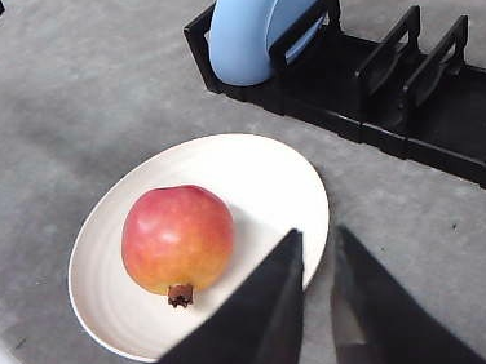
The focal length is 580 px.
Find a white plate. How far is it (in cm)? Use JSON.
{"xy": [269, 186], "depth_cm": 48.3}
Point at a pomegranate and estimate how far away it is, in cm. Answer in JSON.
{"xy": [177, 238], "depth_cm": 39.7}
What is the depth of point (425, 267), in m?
0.416
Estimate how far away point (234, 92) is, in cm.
58.4
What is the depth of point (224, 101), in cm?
59.1
